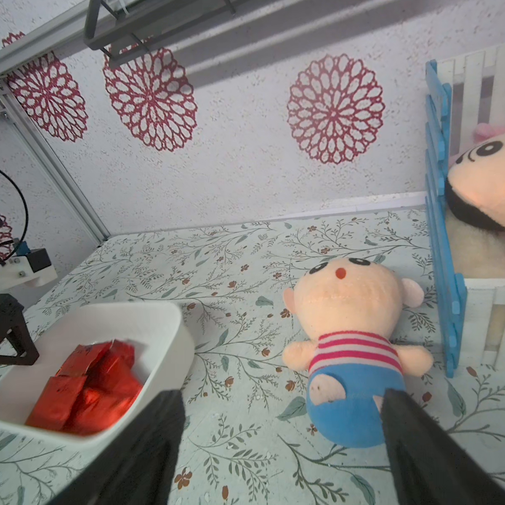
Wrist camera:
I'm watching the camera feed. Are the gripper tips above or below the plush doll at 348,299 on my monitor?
below
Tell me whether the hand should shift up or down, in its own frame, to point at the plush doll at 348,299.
down
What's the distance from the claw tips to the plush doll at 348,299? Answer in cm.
18.3
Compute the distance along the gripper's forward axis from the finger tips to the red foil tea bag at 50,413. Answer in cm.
15.7
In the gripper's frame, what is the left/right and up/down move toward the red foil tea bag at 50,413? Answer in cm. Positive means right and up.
(-28.2, -23.2)
